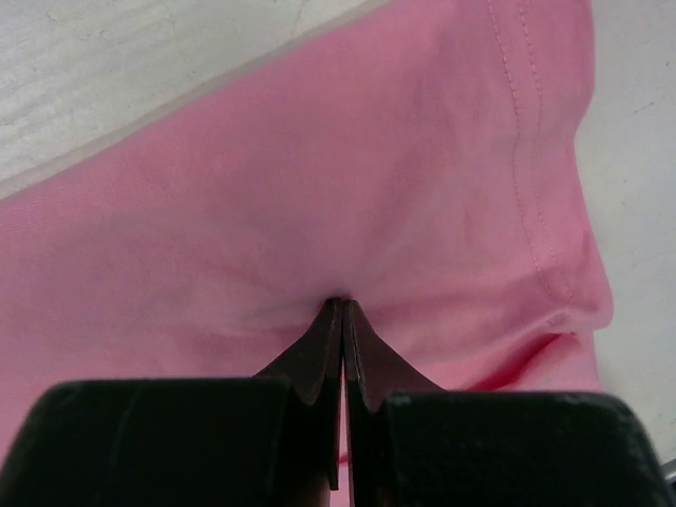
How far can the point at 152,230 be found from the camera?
123 millimetres

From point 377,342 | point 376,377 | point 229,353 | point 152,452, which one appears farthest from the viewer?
point 229,353

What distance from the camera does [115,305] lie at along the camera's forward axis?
131mm

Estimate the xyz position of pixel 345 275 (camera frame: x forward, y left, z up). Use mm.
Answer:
(140, 0, -5)

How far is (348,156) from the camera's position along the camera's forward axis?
0.404 ft

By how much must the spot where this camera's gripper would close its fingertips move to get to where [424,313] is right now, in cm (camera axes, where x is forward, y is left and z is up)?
(0.5, -3.0, -0.2)

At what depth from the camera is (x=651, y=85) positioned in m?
0.135

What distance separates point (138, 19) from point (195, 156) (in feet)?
0.114

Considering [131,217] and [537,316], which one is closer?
[131,217]

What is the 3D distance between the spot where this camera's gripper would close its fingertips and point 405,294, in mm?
23

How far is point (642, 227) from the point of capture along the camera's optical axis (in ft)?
0.536

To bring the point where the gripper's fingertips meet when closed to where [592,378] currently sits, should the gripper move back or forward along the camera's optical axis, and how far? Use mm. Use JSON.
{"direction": "forward", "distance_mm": 42}

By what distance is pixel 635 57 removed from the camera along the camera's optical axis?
13.0 centimetres

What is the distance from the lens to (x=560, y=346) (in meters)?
0.171

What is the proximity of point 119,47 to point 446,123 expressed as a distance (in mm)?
89

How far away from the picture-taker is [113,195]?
115 mm

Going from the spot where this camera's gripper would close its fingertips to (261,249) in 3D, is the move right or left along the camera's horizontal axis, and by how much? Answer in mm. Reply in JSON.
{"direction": "left", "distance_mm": 26}

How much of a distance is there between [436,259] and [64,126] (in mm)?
117

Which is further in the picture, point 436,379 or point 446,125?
point 436,379

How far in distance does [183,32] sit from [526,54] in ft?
0.305

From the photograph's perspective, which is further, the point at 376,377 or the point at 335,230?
the point at 335,230

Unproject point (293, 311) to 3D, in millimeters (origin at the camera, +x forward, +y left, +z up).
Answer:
(144, 19, -18)

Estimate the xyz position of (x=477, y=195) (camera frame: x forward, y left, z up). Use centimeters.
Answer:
(13.7, -4.3, 2.1)

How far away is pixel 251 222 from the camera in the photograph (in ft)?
0.418

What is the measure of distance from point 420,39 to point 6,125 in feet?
0.362

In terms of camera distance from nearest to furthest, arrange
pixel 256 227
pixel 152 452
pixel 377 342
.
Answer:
1. pixel 152 452
2. pixel 377 342
3. pixel 256 227
